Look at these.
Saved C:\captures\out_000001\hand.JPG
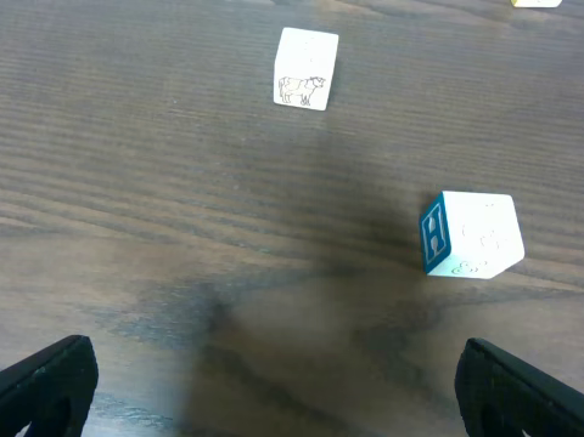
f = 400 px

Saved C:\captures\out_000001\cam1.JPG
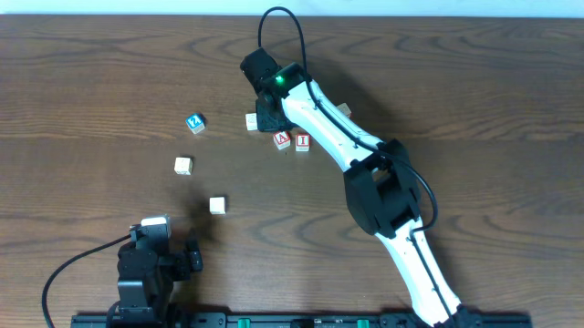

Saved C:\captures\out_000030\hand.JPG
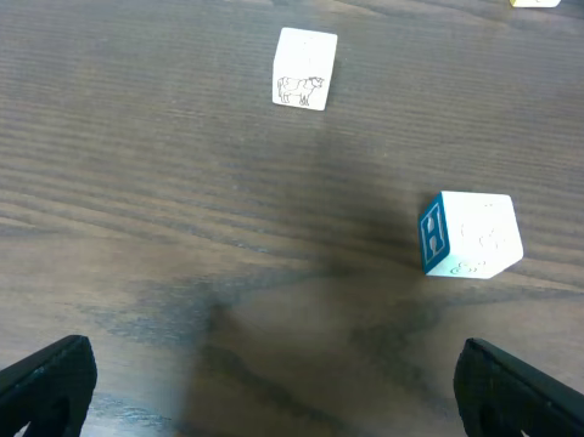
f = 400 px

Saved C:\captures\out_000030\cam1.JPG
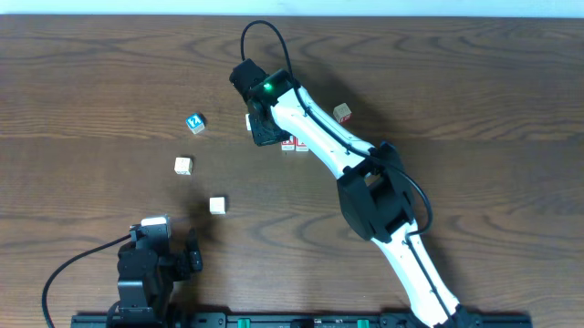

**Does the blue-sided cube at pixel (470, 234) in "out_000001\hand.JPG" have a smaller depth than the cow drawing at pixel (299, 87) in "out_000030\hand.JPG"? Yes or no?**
yes

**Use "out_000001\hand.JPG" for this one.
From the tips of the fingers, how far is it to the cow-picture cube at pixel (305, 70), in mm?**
156 millimeters

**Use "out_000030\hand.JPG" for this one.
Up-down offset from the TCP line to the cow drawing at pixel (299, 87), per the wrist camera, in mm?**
up 43 millimeters

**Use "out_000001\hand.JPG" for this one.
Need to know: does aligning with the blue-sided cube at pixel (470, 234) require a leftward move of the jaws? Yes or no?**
no

